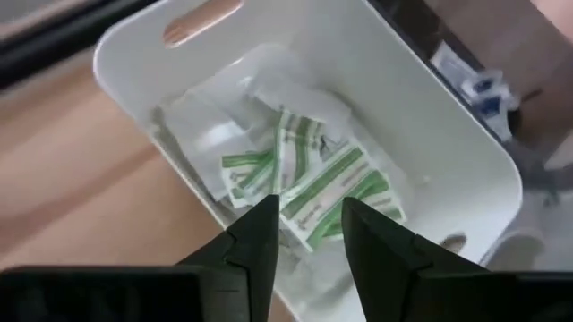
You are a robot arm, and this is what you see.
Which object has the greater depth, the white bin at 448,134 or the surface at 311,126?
The surface at 311,126 is farther.
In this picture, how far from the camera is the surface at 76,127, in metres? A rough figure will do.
I'd say 0.19 m.
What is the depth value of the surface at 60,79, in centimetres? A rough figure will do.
Depth: 20 cm.
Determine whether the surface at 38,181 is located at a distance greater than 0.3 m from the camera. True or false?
false
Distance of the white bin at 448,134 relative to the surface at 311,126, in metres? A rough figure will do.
Around 0.08 m, point to point.
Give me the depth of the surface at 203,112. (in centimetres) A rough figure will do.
About 20 cm.
